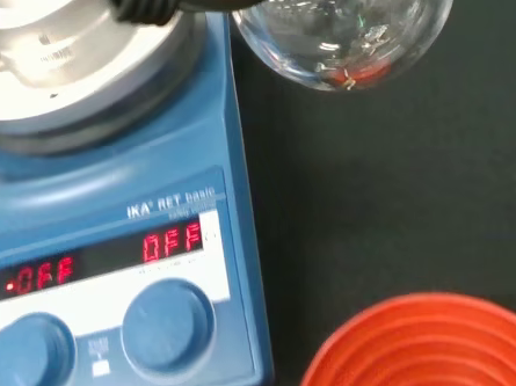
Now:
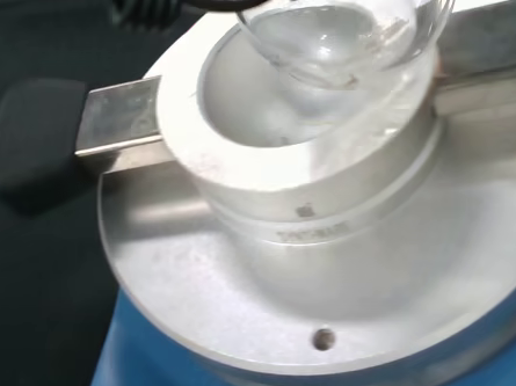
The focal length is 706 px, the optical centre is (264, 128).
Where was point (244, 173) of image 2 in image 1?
[10, 21]
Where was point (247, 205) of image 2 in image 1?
[15, 41]
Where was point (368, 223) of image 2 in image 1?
[82, 48]
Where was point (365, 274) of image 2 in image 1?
[80, 69]
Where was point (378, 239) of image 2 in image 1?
[88, 56]
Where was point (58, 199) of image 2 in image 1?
out of view
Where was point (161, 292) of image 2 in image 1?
out of view
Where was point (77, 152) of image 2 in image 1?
out of view
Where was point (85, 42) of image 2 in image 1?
out of view
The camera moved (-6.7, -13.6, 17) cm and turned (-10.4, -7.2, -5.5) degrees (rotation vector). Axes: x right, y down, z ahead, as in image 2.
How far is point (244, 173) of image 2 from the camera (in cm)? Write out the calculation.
In image 1: (10, 21)
Lens distortion: small
With the camera's turn undone = (10, 21) rotated by (10.4, 7.2, 5.5) degrees = (114, -129)
Shift in y = -129 - 173 = -302 px
Pixels from centre = -129 - 128 = -257 px
Depth = (focal length * move down - pixels from centre * move ahead) / shift = (706 * (-13.6) - (-257) * 17) / (-302) = (-9601.6 - (-4369)) / (-302) = -5232.6 / (-302) = 17.3 cm
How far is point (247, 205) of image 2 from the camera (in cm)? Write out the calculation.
In image 1: (15, 41)
Lens distortion: small
With the camera's turn undone = (15, 41) rotated by (10.4, 7.2, 5.5) degrees = (118, -108)
Shift in y = -108 - 205 = -313 px
Pixels from centre = -108 - 128 = -236 px
Depth = (focal length * move down - pixels from centre * move ahead) / shift = (706 * (-13.6) - (-236) * 17) / (-313) = (-9601.6 - (-4012)) / (-313) = -5589.6 / (-313) = 17.9 cm
